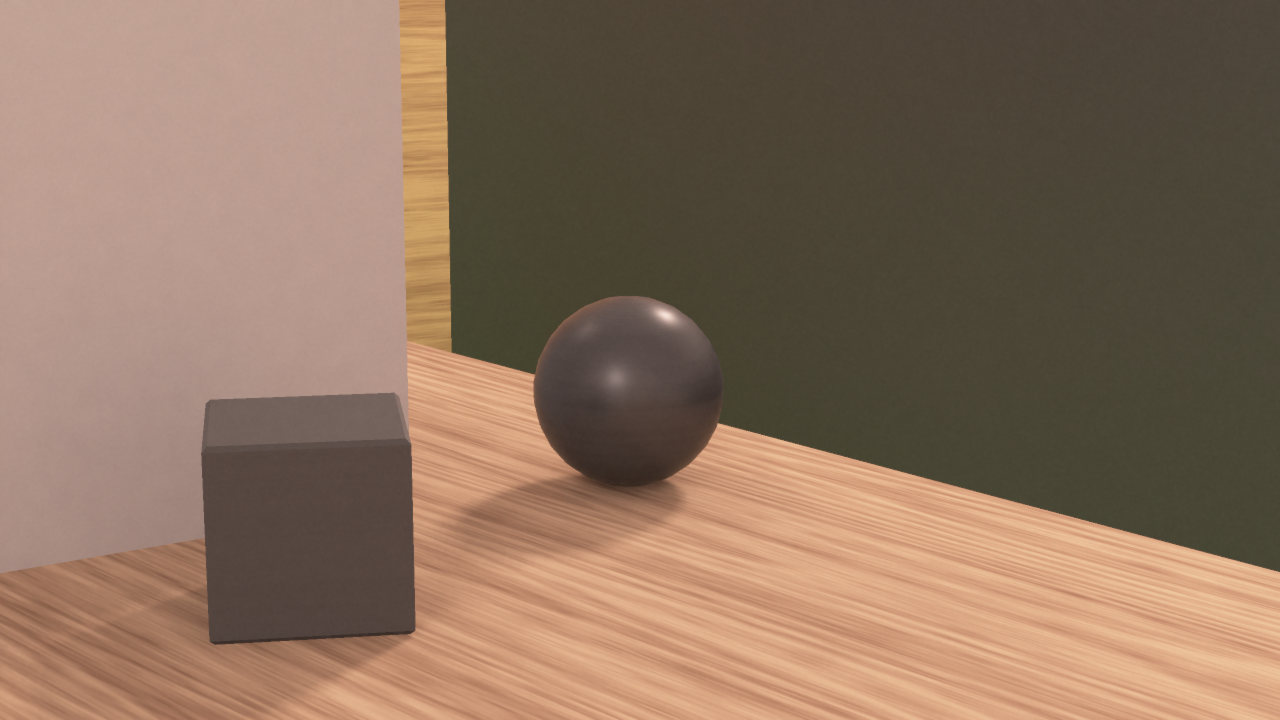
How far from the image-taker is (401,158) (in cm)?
55.9

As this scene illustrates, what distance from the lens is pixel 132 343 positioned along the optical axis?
53.0 centimetres

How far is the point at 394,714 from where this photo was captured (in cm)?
43.9

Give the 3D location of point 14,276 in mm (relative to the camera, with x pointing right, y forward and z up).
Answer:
(-141, 512, 19)

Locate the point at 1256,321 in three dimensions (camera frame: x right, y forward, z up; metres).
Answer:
(0.254, 0.933, 0.016)

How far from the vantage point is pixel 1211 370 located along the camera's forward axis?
953mm

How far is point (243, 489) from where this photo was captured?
46.9cm

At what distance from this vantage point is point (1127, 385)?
98.6cm

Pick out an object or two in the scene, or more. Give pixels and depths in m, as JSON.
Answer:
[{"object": "cube", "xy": [308, 518], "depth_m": 0.472}]

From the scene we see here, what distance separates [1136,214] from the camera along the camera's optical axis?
3.180 feet

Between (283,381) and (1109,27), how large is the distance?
0.523 m

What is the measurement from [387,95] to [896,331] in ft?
1.841

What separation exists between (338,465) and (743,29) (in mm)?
691

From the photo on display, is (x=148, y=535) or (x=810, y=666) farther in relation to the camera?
(x=148, y=535)

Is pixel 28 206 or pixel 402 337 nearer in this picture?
pixel 28 206

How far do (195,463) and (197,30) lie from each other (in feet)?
0.338

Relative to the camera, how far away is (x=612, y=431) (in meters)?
0.569

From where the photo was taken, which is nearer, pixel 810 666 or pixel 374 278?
pixel 810 666
